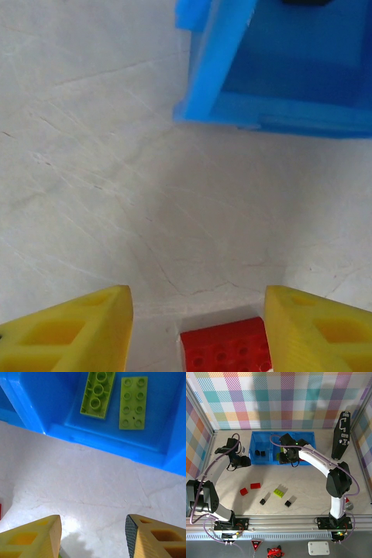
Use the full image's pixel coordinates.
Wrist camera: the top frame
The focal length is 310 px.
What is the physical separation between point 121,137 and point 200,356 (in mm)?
156

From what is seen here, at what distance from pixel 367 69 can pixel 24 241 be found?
260mm

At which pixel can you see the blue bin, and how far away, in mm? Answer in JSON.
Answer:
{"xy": [215, 70], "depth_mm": 120}

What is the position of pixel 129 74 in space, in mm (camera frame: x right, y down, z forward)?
(-35, -69, 189)

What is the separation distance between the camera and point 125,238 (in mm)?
203

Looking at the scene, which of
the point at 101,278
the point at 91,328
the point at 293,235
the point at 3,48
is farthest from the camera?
the point at 293,235

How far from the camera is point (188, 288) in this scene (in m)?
0.217

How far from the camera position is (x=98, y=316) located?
2.77 inches

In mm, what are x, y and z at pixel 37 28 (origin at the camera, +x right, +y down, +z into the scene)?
(-85, -90, 175)

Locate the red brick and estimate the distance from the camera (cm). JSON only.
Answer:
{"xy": [226, 345], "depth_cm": 20.9}

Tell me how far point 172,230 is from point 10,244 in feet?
0.330

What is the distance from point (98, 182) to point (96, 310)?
13.0 centimetres

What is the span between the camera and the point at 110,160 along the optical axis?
0.636ft

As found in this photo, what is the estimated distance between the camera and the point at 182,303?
21.7 centimetres

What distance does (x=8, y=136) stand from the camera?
0.590 ft

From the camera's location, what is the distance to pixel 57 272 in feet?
0.644

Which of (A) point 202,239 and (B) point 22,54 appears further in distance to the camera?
(A) point 202,239

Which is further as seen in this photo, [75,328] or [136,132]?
[136,132]

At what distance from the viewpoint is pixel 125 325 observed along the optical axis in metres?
0.086
